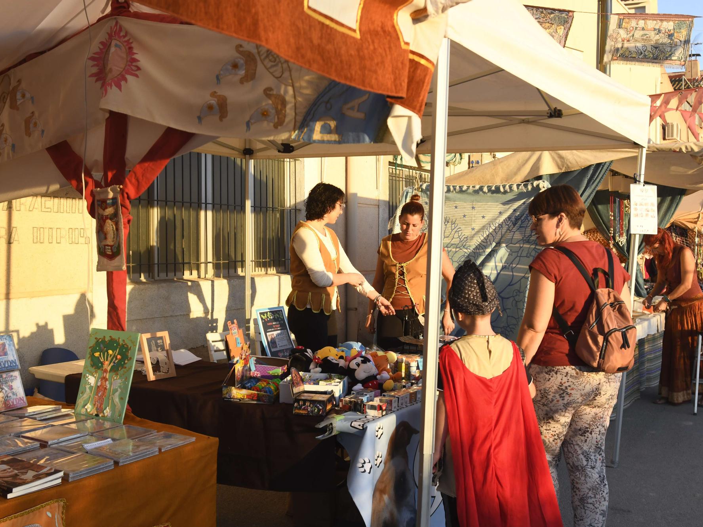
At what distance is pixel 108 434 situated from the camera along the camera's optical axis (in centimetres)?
246

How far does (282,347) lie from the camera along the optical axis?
13.3 feet

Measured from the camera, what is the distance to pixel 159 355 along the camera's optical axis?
3.56 m

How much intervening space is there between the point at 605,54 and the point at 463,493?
30.7ft

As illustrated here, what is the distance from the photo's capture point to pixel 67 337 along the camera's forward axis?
5.19 meters

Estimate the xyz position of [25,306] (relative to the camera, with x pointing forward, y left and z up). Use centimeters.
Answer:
(490, 250, -33)

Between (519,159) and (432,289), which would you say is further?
(519,159)

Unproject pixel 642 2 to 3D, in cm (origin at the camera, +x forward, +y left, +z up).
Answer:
(2508, -1121, 1004)

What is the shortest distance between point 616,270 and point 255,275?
197 inches

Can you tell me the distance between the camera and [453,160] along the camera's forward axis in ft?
40.6

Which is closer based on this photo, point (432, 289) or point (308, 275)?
point (432, 289)

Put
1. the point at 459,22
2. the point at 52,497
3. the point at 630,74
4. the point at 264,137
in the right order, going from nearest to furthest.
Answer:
the point at 52,497
the point at 459,22
the point at 264,137
the point at 630,74

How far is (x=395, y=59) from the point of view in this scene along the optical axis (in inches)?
81.9

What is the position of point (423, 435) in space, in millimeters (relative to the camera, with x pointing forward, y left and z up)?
(2506, -279, -667)

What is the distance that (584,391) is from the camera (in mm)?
2982

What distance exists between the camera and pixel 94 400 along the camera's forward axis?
276 centimetres

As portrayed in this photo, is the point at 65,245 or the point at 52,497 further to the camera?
the point at 65,245

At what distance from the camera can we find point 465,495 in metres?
2.43

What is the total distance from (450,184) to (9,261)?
537 centimetres

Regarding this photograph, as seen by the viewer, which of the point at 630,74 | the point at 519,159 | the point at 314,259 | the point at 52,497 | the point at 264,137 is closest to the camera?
the point at 52,497

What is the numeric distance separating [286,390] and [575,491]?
56.9 inches

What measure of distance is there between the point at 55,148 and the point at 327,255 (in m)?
1.77

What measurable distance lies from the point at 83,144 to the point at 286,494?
7.82ft
